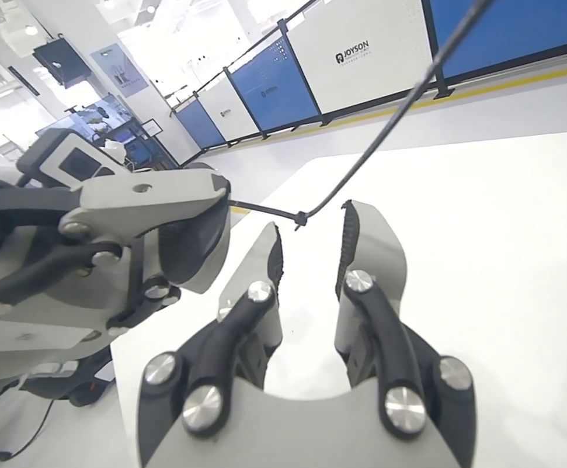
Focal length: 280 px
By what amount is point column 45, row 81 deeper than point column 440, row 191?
4.80 m

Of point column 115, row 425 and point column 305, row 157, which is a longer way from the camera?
Point column 305, row 157

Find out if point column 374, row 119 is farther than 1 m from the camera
Yes

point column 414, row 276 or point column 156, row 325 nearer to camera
Point column 414, row 276

